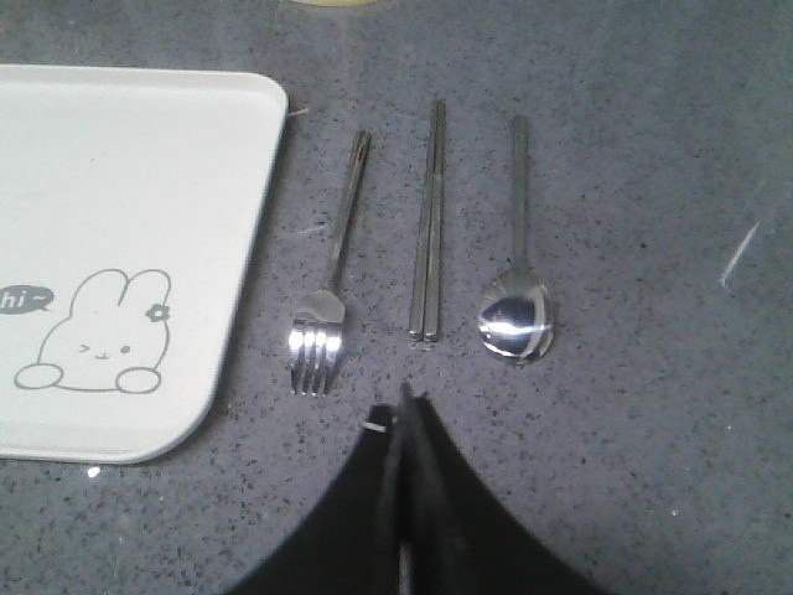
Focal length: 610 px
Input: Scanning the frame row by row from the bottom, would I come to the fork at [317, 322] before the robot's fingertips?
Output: no
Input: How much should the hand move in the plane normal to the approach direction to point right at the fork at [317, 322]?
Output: left 41 millimetres, down 52 millimetres
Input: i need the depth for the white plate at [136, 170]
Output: 365 millimetres
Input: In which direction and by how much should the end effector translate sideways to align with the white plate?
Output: left 157 millimetres
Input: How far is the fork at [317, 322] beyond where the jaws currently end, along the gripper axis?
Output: 174 millimetres
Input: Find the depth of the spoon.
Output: 303 millimetres
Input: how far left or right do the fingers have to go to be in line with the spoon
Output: right 57 millimetres
